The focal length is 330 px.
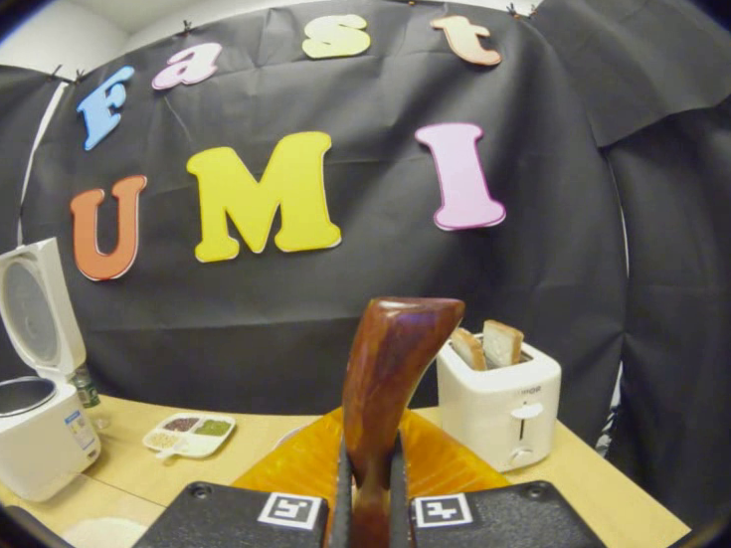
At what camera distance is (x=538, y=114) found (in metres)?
0.678

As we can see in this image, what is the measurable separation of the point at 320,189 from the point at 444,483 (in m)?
0.701

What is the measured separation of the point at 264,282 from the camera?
0.701m

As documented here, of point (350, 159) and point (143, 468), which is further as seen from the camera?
point (350, 159)

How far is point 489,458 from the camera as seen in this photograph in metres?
0.301

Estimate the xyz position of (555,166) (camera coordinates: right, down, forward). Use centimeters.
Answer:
(49.2, -32.2, 67.6)

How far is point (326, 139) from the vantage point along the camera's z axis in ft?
2.287

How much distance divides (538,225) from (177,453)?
3.047ft

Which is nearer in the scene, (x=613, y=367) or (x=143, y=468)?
(x=143, y=468)

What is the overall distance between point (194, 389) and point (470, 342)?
691 millimetres

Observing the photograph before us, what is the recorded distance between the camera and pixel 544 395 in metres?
0.295

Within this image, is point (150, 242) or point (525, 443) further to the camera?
point (150, 242)

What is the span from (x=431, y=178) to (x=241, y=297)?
1.773 feet

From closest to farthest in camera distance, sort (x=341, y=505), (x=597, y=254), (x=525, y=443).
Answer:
1. (x=341, y=505)
2. (x=525, y=443)
3. (x=597, y=254)

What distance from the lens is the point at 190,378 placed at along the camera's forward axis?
684mm

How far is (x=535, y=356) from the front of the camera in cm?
34.8

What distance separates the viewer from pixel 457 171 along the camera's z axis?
688 mm

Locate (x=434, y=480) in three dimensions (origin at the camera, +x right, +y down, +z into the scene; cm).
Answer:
(2.1, 7.3, 7.7)

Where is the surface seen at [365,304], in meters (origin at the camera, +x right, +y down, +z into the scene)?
(0.000, 0.078, 0.701)

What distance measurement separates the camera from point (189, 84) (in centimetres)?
68.4

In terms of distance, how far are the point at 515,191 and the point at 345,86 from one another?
0.532 metres

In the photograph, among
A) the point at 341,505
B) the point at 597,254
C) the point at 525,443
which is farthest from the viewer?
the point at 597,254

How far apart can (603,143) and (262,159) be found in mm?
910
